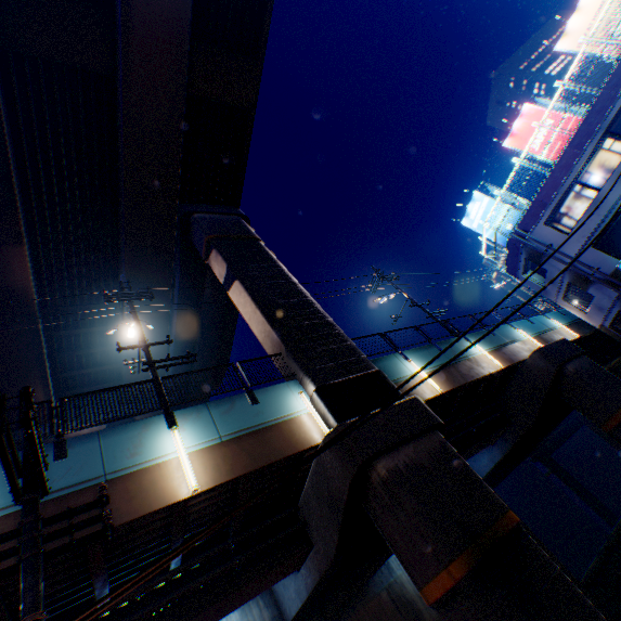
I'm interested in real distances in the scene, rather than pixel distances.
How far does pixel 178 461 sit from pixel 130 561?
112 inches

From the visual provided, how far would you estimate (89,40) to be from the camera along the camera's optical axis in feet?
47.7

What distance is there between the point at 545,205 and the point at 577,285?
5.29 meters

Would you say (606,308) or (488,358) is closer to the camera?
(488,358)

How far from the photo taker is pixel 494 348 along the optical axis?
60.4 ft

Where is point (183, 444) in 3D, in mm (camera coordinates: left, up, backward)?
(3383, -3590, -9377)

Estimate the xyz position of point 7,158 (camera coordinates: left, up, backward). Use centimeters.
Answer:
(1242, 622, -1451)

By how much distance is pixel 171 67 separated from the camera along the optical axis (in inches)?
607

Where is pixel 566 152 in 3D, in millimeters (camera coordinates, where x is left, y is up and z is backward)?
(-15085, 9332, -20011)

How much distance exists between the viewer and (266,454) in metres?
9.84

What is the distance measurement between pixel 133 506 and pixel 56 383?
20.4m

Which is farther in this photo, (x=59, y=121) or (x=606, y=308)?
(x=606, y=308)

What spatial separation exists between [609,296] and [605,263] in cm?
185

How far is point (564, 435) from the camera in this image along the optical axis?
51.5m

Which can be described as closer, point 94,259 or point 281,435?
point 281,435

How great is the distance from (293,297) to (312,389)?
207 inches

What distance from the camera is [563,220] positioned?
21.0m

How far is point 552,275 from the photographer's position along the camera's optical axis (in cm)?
2191

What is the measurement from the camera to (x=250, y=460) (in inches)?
378

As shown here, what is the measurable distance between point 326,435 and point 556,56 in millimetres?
80795

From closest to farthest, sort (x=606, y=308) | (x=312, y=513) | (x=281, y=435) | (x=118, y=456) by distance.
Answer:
(x=118, y=456) → (x=281, y=435) → (x=312, y=513) → (x=606, y=308)

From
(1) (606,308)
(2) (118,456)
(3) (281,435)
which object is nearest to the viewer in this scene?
(2) (118,456)

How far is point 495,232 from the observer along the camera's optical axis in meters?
24.0
